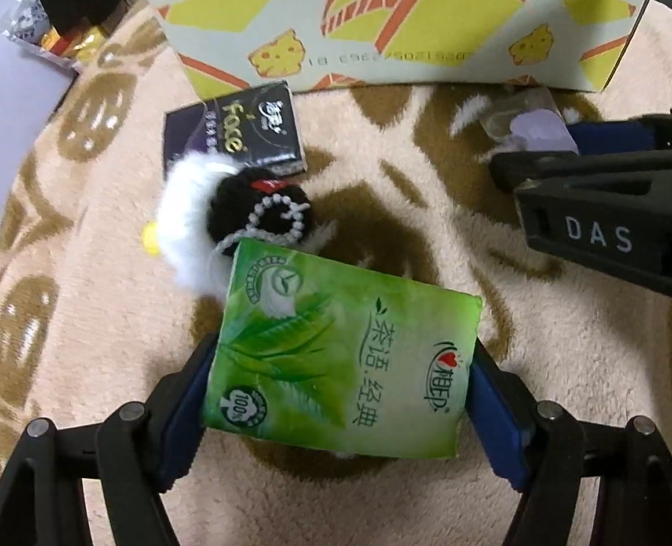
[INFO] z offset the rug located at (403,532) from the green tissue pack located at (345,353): 28mm
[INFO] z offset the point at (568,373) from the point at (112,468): 73mm
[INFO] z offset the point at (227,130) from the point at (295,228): 31mm
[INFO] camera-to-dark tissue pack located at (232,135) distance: 143mm
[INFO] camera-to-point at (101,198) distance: 183mm
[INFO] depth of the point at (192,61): 142mm
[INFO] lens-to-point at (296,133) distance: 145mm
